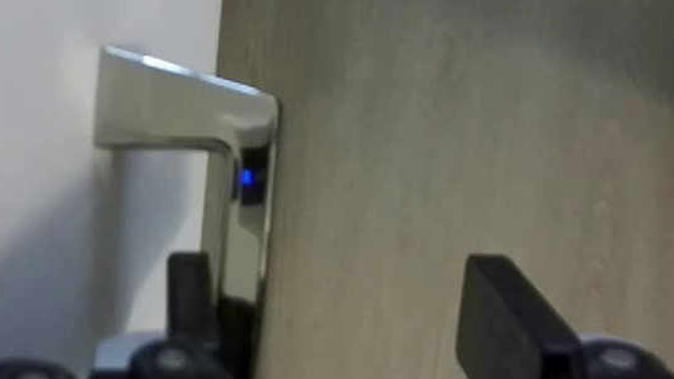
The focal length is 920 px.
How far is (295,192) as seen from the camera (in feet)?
3.19

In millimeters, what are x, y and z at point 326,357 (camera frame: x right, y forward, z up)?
(-13, 965, -175)

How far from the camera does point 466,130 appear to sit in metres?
0.96

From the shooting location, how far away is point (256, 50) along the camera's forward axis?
0.98m

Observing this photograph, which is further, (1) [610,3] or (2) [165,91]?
(1) [610,3]

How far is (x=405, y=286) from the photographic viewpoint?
0.96 meters

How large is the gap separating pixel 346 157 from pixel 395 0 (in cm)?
16.7

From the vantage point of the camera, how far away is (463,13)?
962 millimetres

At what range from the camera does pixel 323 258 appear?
96.7cm

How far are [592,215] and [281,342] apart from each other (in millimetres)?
331

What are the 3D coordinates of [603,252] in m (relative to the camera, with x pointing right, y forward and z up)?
(0.251, 0.945, -0.062)

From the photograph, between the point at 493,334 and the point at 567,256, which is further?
the point at 567,256

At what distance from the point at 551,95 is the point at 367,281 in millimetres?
256

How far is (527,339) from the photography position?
0.472 feet

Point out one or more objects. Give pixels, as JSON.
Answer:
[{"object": "silver handle", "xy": [246, 238]}]

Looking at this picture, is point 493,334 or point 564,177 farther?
point 564,177

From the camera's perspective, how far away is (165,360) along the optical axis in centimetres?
12.1
